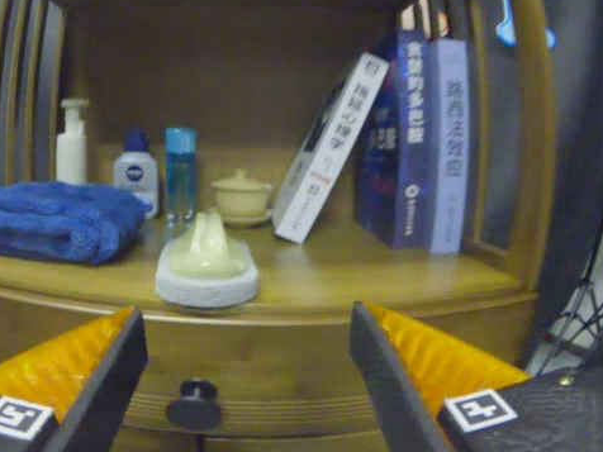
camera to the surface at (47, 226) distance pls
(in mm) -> The z-distance from the camera to the surface at (47, 226) is 304 millimetres.
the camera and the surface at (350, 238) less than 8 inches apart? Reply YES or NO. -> NO
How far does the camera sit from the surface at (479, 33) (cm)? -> The camera is separated from the surface at (479, 33) by 35.8 centimetres.
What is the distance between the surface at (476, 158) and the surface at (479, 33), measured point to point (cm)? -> From the surface at (476, 158) to the surface at (479, 33) it is 15.0 centimetres.
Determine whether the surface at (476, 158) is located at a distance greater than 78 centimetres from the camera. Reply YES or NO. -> NO
